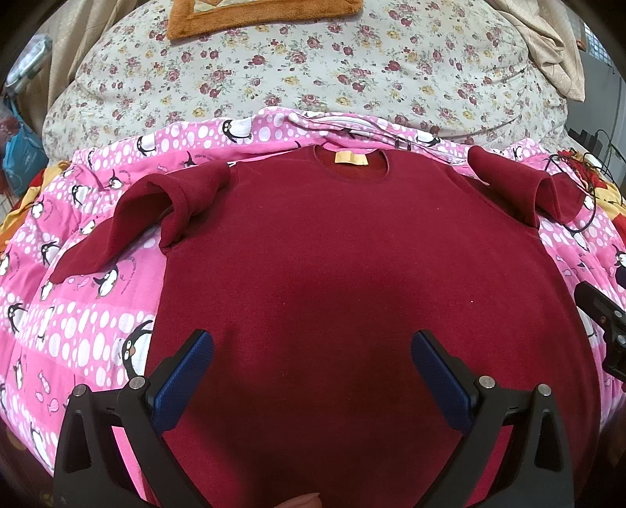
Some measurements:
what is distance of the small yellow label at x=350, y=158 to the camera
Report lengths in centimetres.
31.4 centimetres
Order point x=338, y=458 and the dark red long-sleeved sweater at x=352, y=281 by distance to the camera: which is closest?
Point x=338, y=458
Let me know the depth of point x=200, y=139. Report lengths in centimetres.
32.3 centimetres
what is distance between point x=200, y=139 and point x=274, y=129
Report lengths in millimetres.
123 millimetres
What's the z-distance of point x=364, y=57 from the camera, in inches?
12.8 inches
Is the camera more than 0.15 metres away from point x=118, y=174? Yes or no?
Yes
